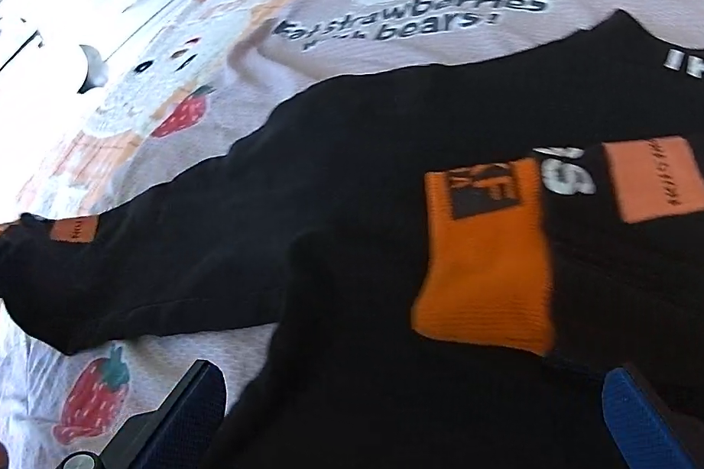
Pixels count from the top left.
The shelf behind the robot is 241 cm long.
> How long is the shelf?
The shelf is 241 cm long.
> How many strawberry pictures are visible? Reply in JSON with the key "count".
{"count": 2}
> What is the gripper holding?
Nothing
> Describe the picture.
A black long-sleeved top with orange details lies on a pale printed fabric, with two gripper fingers at the bottom of the view.
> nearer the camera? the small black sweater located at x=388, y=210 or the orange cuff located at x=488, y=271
the orange cuff
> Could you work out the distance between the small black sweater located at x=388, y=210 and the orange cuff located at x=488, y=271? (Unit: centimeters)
5.8 cm
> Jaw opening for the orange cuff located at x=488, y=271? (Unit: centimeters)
4.9 cm
